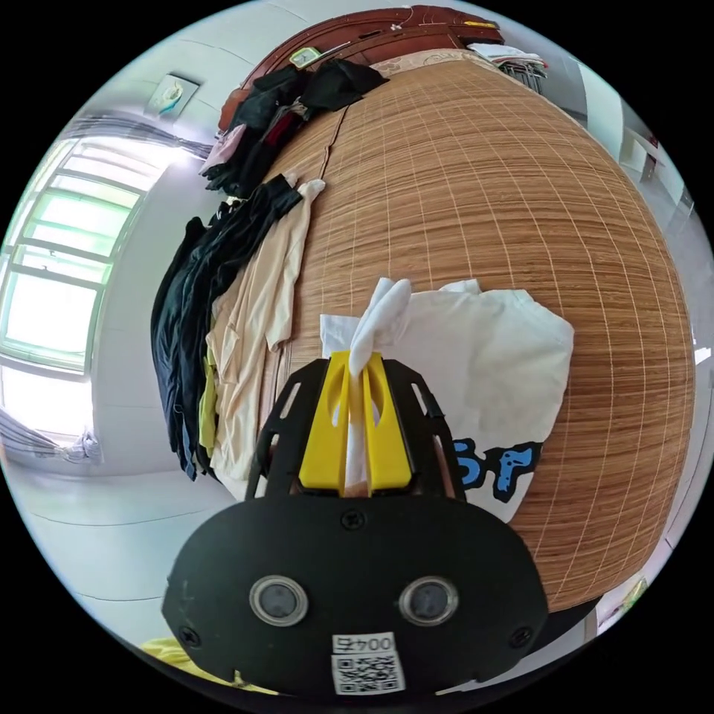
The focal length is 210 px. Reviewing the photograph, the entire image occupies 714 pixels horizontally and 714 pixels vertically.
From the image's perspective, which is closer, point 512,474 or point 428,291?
point 512,474

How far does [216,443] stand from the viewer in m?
0.714

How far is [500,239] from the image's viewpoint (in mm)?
313

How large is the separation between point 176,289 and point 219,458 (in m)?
0.841

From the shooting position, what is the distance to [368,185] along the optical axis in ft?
1.663

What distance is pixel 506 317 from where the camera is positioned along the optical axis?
292 millimetres

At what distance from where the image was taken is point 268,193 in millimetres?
691

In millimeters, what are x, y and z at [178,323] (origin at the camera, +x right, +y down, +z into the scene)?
(-839, -183, 770)

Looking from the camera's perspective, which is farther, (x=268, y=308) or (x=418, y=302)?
(x=268, y=308)

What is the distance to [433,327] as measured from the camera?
1.175 ft

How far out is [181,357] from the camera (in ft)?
2.427

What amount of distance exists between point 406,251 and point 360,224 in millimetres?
181

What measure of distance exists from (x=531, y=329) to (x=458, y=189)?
37.5 cm

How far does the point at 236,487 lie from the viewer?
59.3cm

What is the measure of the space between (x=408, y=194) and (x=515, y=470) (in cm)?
64.8

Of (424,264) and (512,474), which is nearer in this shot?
(512,474)

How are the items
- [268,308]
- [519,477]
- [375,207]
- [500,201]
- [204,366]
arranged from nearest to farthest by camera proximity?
[519,477]
[500,201]
[375,207]
[268,308]
[204,366]

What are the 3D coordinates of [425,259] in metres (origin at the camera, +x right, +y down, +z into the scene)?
(0.146, -0.216, 0.395)

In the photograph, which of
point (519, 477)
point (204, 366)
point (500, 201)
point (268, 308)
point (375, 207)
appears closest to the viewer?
point (519, 477)

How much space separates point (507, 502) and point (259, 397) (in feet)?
2.258

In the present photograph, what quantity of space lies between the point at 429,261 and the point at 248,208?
2.821 feet

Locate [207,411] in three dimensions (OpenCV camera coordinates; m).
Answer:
(-0.607, 0.199, 0.713)

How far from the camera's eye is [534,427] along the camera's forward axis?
250mm
